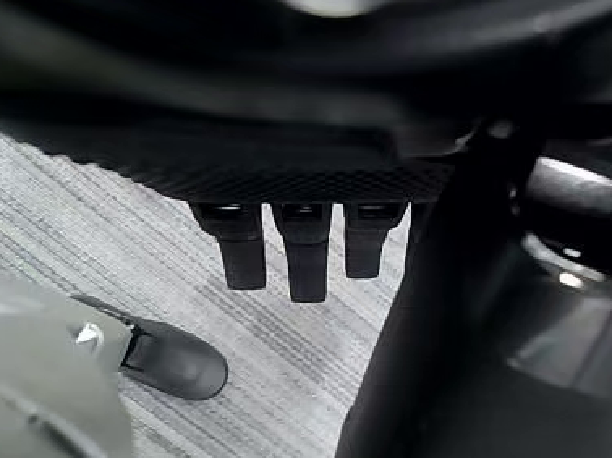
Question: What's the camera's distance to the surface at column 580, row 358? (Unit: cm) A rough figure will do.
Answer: 5 centimeters.

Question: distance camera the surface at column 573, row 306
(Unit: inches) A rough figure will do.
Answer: 2 inches.

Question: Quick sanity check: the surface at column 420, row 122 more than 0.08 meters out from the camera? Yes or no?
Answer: No.

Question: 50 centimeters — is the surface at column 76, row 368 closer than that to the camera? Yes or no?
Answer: Yes.

